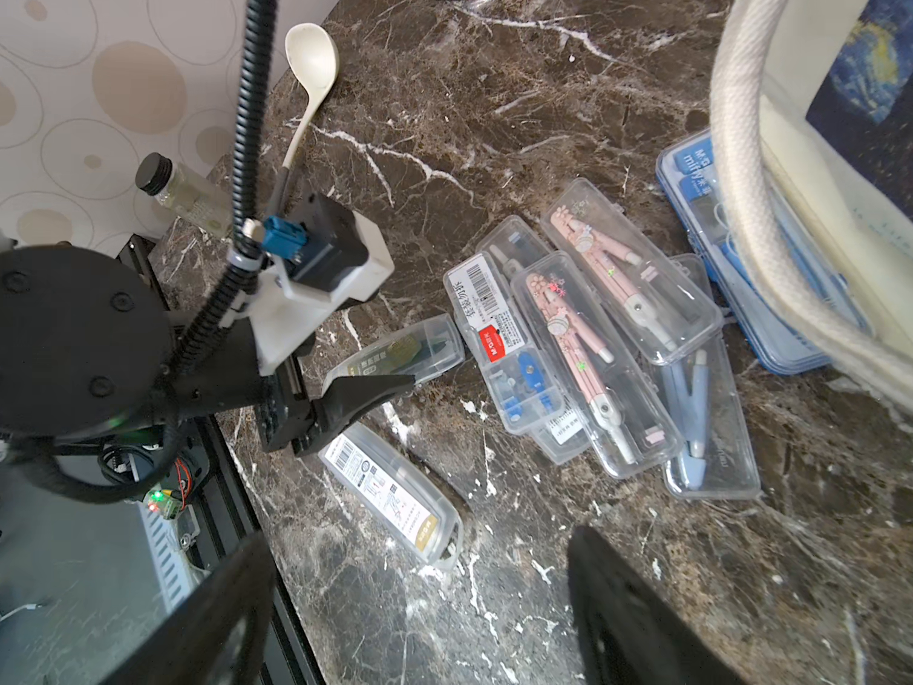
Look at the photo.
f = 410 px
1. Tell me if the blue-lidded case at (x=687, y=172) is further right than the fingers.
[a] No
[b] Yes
b
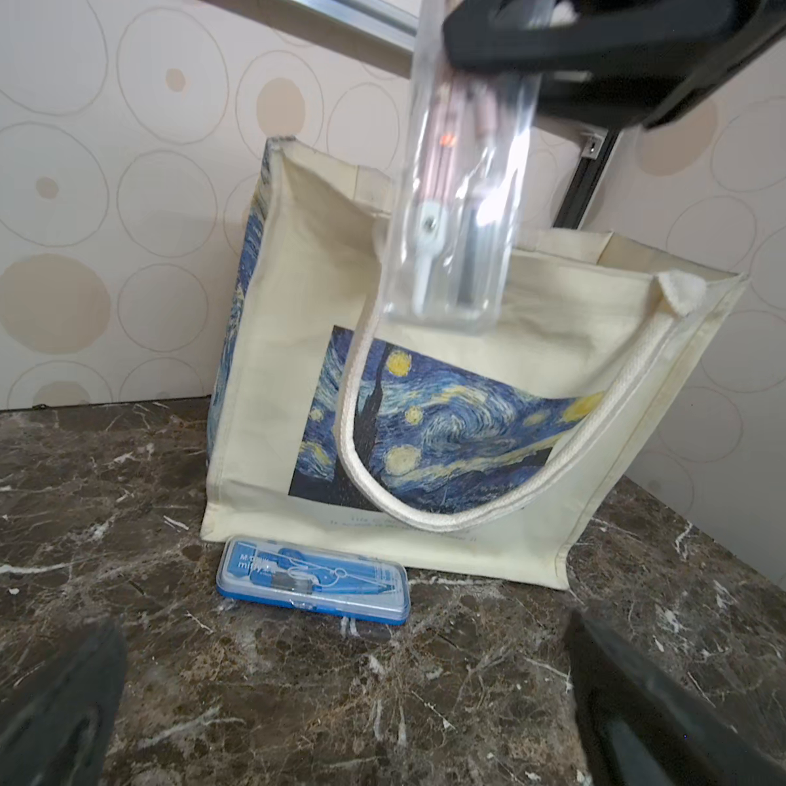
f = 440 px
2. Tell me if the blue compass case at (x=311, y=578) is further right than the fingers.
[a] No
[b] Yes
a
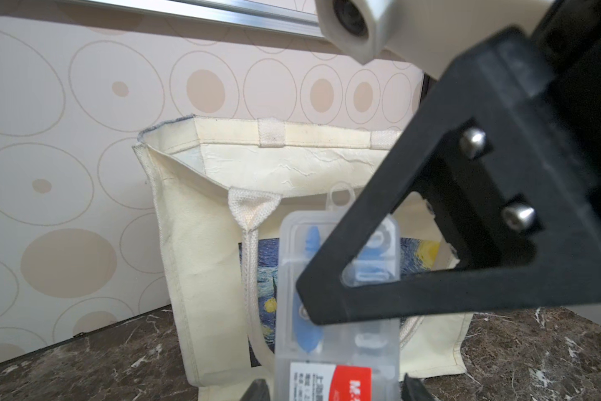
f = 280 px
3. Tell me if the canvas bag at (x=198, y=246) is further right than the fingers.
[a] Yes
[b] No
b
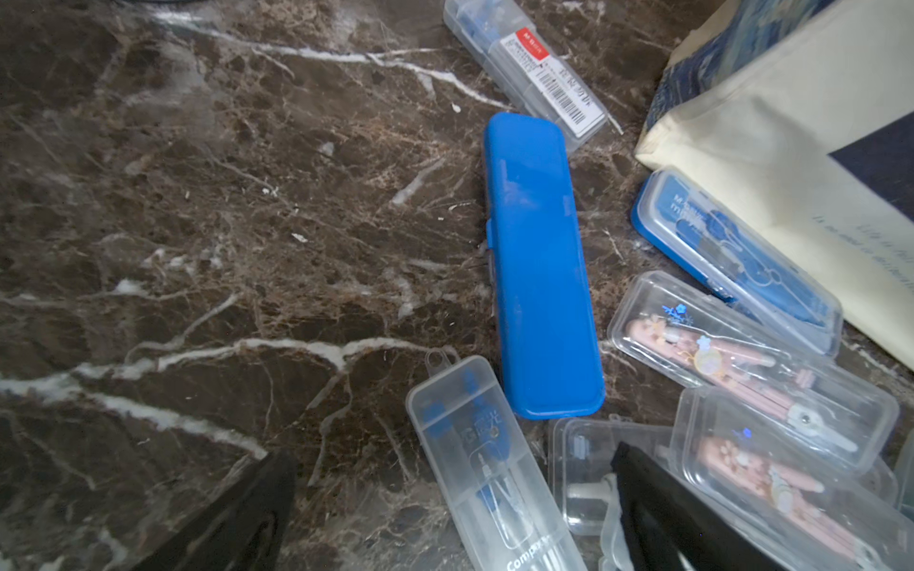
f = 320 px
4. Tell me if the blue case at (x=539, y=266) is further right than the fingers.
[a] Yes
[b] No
a
